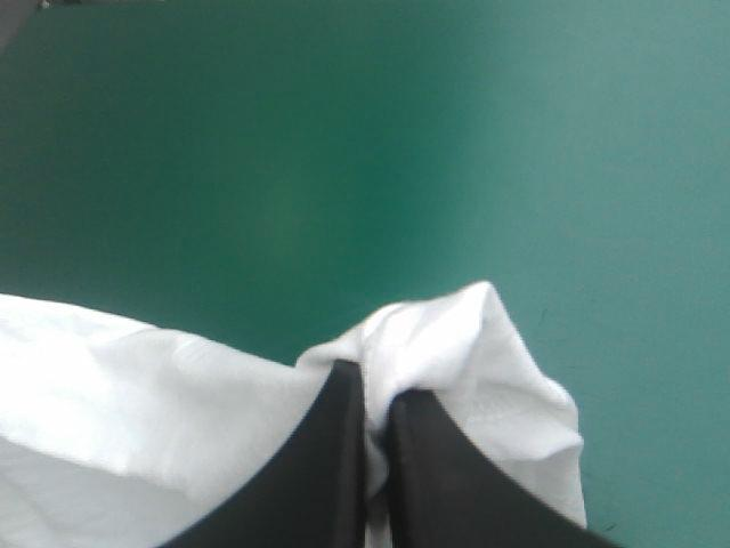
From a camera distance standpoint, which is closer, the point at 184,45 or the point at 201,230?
the point at 201,230

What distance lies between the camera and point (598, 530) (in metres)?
0.36

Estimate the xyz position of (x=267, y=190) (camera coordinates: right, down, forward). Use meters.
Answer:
(-0.098, -0.059, 0.574)

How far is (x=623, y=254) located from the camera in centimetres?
44.4

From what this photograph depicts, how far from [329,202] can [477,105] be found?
17.4 centimetres

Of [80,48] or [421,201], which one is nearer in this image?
[421,201]

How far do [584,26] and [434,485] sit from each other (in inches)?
23.27

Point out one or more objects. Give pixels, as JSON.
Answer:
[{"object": "T-shirt", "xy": [137, 401]}]

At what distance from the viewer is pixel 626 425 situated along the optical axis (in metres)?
0.39

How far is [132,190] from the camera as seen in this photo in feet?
2.06

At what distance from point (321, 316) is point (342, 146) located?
18.5 cm

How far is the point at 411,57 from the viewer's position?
0.61 metres

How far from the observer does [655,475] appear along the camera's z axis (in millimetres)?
369

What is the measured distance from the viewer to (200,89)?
677 millimetres

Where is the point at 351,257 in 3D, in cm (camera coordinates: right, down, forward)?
(-1.1, 0.9, 50.8)

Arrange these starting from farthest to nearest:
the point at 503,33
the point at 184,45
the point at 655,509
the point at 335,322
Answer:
the point at 184,45
the point at 503,33
the point at 335,322
the point at 655,509

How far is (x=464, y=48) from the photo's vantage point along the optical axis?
594 millimetres

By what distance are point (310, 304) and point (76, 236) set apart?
11.65 inches
